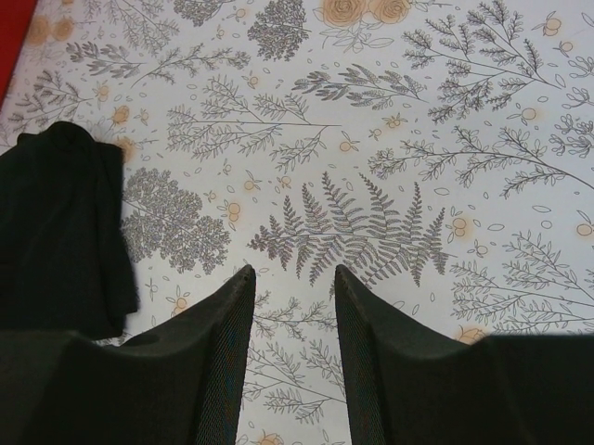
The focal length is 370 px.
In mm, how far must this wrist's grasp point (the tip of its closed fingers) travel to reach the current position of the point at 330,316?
146

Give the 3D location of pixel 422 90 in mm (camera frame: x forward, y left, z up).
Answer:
(285, -99, 107)

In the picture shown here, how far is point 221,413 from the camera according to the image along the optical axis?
0.083m

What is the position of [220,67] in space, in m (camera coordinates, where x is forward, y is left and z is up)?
(0.340, 0.072, 0.150)

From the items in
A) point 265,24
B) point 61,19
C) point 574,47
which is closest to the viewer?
point 574,47

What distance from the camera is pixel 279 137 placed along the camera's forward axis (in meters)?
0.314

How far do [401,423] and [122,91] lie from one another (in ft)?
1.325

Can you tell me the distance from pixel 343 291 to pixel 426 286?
17.1cm

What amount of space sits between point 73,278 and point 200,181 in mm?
146

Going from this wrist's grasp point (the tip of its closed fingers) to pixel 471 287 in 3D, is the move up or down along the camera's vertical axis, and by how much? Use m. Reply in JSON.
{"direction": "down", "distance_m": 0.025}

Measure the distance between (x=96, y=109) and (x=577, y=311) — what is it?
45.4 cm

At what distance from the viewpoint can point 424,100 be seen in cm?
28.3

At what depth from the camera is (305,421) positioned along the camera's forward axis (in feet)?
0.916

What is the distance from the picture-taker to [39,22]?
16.42 inches

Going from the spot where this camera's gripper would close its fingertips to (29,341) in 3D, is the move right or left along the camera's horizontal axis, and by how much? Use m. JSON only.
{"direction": "left", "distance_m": 0.024}

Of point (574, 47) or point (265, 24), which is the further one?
point (265, 24)

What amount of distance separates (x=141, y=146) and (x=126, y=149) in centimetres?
1.8

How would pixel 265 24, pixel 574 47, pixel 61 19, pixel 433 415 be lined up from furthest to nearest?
pixel 61 19
pixel 265 24
pixel 574 47
pixel 433 415

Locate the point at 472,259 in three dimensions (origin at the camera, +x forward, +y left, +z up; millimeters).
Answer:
(260, -126, -23)

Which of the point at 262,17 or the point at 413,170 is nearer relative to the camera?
the point at 413,170

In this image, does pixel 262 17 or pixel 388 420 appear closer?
pixel 388 420

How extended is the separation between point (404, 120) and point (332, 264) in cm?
12.6

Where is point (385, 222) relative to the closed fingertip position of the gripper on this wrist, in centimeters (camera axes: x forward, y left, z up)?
(13.1, -6.9, 2.3)

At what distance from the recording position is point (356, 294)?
4.27 inches

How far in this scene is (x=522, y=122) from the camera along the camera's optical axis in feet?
0.859

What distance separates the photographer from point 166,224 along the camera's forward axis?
33.5 cm

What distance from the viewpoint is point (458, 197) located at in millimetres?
268
